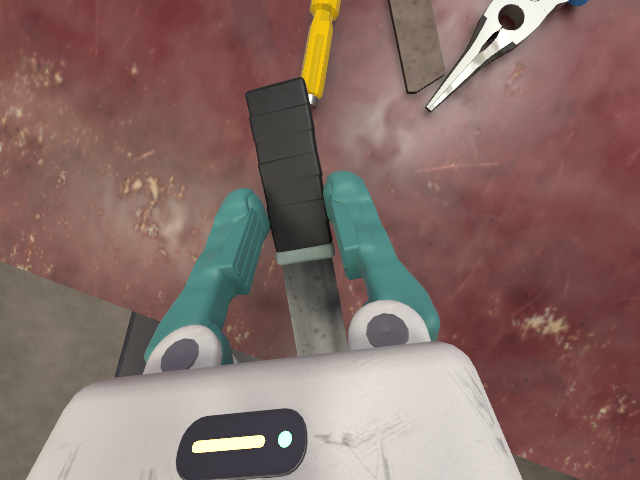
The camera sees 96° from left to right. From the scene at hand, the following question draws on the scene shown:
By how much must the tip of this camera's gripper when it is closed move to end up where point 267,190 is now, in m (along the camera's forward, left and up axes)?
(-0.001, 0.012, 0.005)

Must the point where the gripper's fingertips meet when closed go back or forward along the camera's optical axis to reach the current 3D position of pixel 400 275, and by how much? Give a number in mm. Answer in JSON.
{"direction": "back", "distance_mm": 44}

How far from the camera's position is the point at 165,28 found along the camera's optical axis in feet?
0.591

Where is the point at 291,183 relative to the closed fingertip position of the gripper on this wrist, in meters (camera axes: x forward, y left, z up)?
(-0.002, 0.002, 0.008)

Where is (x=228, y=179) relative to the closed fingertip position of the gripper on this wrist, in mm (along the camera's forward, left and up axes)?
(70, 51, 25)

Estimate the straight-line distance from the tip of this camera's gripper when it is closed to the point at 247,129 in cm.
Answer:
9.3

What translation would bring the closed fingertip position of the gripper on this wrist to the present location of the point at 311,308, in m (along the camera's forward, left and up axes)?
(0.008, -0.007, -0.046)

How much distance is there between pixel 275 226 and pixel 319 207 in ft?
0.068

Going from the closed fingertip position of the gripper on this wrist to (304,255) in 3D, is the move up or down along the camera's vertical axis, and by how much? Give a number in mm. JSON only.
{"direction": "down", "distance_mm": 22}

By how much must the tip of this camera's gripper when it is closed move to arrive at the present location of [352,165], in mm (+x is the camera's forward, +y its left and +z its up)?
(63, -31, 33)

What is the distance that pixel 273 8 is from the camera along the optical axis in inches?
6.86

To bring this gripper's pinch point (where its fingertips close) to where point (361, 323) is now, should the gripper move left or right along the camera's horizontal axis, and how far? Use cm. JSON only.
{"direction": "right", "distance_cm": 2.0}

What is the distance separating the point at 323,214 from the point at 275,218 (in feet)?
0.068

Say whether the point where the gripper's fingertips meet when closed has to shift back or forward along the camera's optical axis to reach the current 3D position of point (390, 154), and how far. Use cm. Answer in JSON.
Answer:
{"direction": "forward", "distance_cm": 6.1}

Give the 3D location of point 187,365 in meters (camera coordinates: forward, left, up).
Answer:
(0.067, 0.031, -0.029)

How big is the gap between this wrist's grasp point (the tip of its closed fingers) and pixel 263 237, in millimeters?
20

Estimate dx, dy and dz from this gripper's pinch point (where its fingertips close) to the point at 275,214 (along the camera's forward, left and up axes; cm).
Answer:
(0.1, 0.9, -0.5)

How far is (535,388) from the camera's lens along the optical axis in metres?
0.199

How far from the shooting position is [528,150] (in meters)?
0.177

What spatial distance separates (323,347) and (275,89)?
0.113 metres
